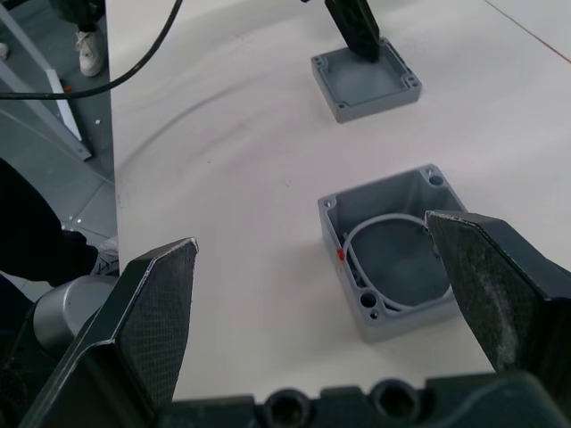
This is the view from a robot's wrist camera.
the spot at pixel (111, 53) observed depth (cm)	39.2
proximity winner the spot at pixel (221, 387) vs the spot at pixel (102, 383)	spot at pixel (102, 383)
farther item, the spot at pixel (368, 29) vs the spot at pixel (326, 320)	spot at pixel (368, 29)
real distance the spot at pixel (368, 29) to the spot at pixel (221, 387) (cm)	30.5
